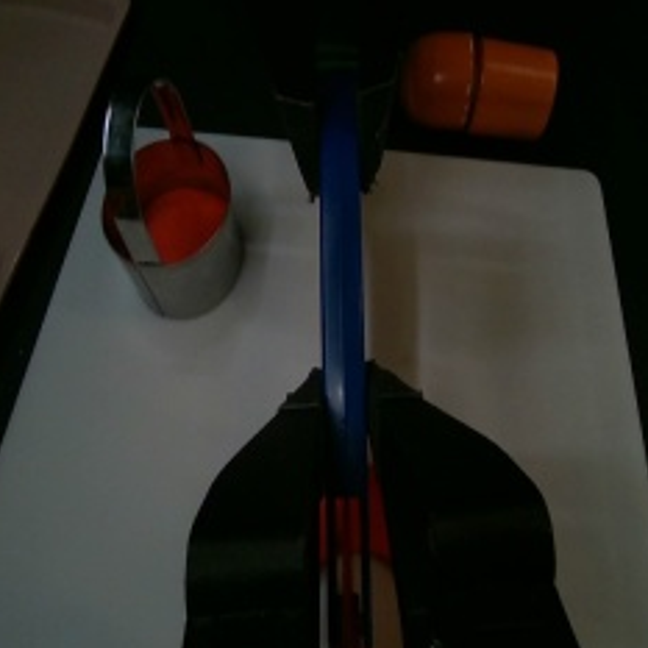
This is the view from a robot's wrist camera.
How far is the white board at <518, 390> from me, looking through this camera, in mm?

I'd say 174mm.

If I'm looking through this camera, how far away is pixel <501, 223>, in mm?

198mm or so.

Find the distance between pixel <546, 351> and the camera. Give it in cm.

17.9cm from the camera.

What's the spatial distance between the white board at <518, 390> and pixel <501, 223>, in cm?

Straight line: 6.0cm.

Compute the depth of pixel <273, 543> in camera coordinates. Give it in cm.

Its depth is about 7.1cm.

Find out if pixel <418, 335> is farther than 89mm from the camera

yes

